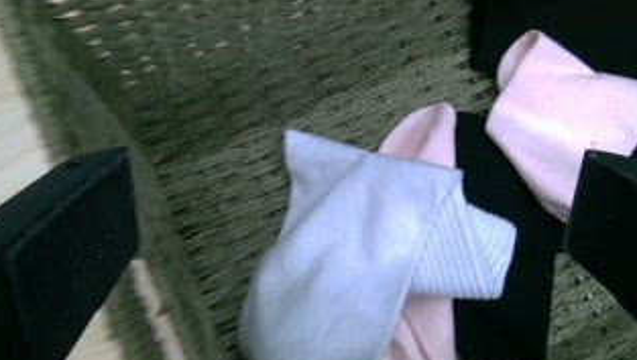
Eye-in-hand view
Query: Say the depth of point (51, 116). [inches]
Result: 4.6 inches
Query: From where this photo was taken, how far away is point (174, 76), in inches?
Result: 8.8 inches
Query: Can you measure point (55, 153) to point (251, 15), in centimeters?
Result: 12.1 centimeters
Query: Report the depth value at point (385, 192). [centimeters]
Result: 19.5 centimeters
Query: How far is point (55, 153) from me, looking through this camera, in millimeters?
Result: 114 millimeters
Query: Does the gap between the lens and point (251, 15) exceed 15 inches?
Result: no
